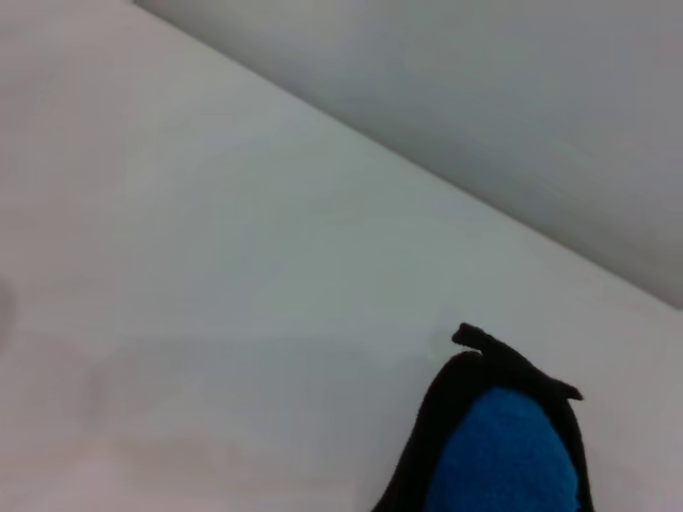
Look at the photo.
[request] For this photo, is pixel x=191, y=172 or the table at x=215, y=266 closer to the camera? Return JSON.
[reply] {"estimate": "table at x=215, y=266"}
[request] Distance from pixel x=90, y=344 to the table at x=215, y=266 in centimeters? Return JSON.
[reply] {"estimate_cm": 5.8}
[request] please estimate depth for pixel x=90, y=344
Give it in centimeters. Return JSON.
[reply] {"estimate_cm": 24.0}
